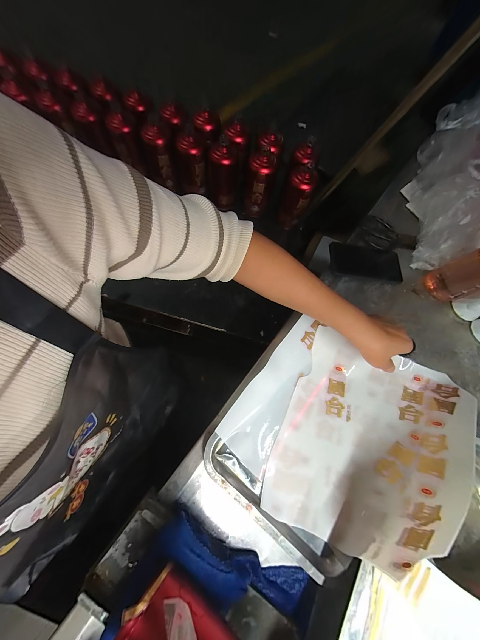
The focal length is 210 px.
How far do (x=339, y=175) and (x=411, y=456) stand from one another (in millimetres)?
942

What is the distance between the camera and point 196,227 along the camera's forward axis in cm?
22.8

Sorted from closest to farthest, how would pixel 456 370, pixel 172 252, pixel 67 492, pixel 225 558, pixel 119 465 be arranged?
pixel 172 252
pixel 67 492
pixel 225 558
pixel 119 465
pixel 456 370

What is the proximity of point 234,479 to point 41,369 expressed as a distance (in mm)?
275

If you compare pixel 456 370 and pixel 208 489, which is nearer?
pixel 208 489

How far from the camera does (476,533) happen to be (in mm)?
321

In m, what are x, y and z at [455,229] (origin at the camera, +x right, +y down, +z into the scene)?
(0.428, -0.181, 0.417)

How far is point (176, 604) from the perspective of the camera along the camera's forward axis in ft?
0.53

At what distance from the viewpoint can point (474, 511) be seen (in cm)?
33.3

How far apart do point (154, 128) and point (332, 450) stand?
0.84 meters

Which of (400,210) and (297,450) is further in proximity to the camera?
(400,210)

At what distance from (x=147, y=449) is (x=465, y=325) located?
699 millimetres

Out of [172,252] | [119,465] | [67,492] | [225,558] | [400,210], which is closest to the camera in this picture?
[172,252]

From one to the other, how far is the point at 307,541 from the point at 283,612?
0.08 meters

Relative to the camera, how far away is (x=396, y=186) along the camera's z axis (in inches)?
21.87

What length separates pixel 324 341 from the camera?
384 millimetres

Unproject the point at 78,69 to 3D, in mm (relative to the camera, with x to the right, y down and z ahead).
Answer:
(-475, -740, 618)

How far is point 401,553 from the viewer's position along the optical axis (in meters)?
0.23

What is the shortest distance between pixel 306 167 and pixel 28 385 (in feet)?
2.16

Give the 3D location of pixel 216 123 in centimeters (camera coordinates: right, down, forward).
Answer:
(-7.4, -62.9, 67.0)

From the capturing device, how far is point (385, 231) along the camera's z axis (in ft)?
1.59

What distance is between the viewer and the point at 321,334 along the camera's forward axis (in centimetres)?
38.4
